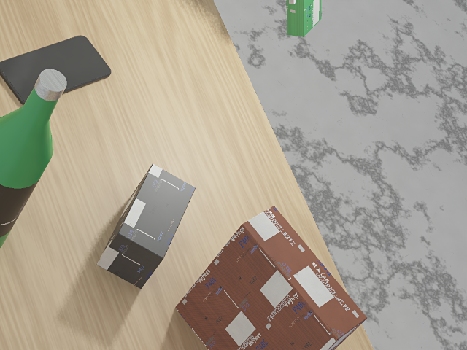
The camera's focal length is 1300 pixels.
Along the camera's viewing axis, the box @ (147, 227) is 5.3 ft out.
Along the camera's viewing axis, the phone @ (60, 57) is 5.9 ft out.
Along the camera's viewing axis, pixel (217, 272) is 5.1 ft out.
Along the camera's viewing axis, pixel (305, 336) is 4.9 ft out.
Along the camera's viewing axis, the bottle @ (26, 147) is 4.6 ft out.
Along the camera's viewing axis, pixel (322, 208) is 9.3 ft out.
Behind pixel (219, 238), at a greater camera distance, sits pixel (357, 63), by 4.6 ft.
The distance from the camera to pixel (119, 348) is 5.2 ft.
